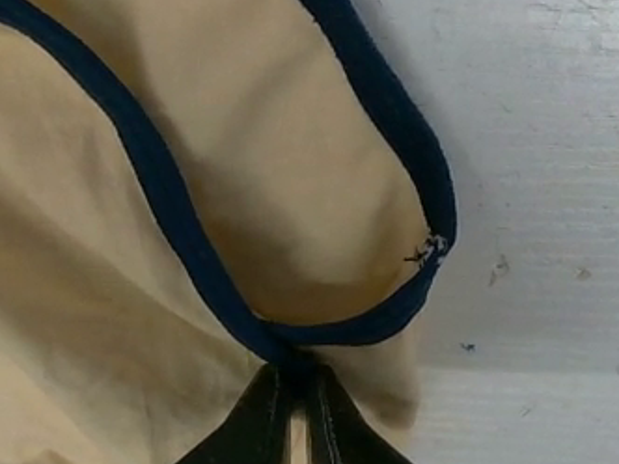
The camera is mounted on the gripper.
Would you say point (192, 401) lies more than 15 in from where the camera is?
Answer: No
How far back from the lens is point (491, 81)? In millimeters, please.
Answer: I'd say 117 mm.
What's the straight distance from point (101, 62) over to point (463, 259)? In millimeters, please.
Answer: Around 73 mm, point to point.
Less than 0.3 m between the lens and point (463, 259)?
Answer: Yes
